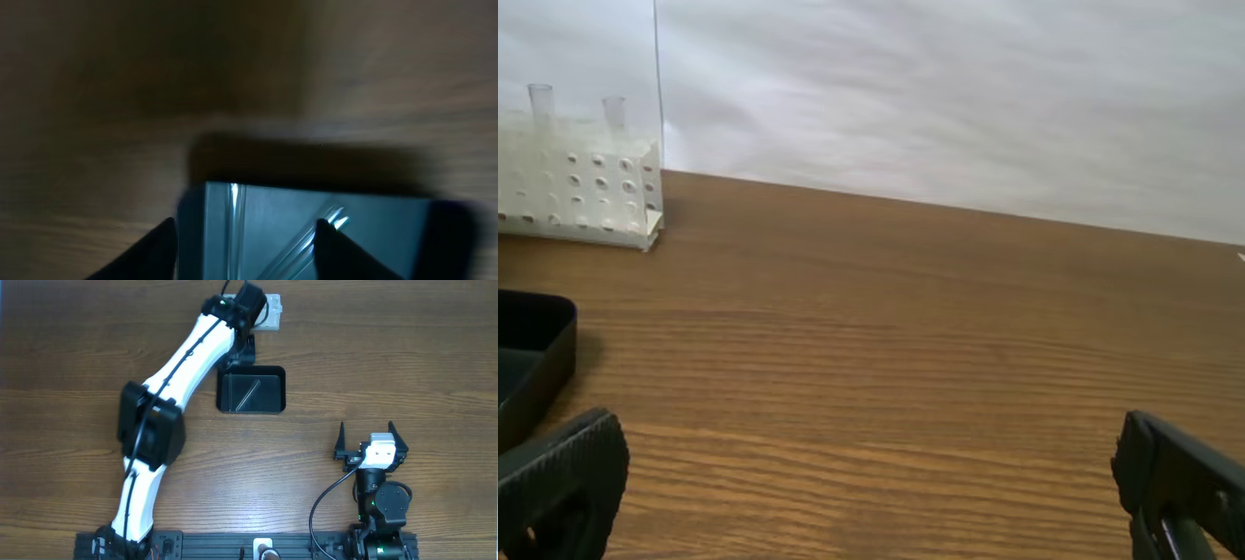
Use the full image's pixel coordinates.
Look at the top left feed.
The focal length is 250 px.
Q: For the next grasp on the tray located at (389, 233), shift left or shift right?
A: right
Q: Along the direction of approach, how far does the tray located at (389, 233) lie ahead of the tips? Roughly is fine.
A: 0.08m
